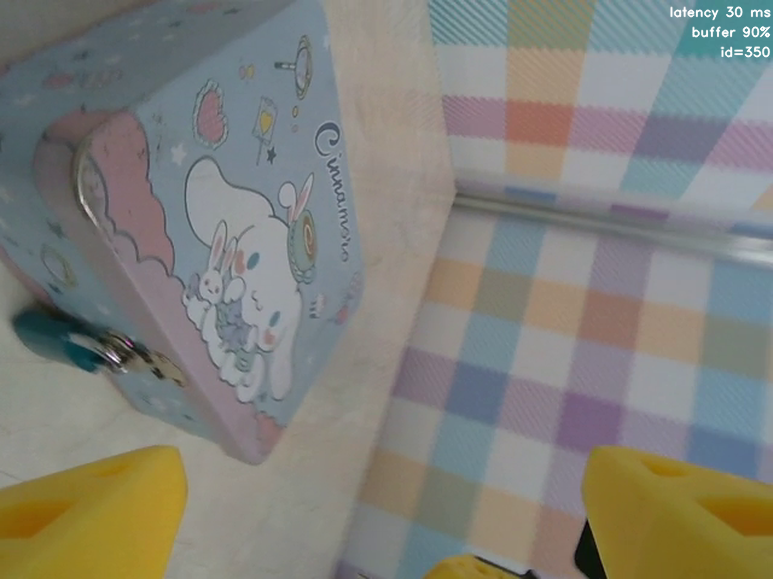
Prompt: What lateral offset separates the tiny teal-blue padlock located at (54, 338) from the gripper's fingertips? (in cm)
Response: 11.9 centimeters left, more or less.

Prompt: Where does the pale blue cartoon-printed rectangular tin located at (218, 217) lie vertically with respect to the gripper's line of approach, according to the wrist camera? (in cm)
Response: Shift 2.5 centimeters up to line up.

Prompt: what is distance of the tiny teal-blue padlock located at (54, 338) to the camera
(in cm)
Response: Roughly 17.1 centimeters.

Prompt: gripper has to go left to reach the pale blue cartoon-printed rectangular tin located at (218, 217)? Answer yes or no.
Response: yes

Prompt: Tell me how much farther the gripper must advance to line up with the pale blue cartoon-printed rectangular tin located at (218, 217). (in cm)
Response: 8.4 centimeters along the approach axis.

